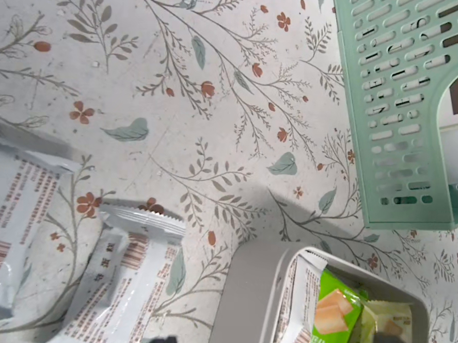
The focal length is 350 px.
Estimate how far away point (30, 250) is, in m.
0.179
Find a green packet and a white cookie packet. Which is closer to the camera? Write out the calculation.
Green packet: at (338, 308), depth: about 26.5 cm
White cookie packet: at (138, 246), depth: about 19.1 cm
Compare the depths: 19.1 < 26.5
Answer: white cookie packet
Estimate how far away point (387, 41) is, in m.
0.332
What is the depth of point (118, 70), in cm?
21.8
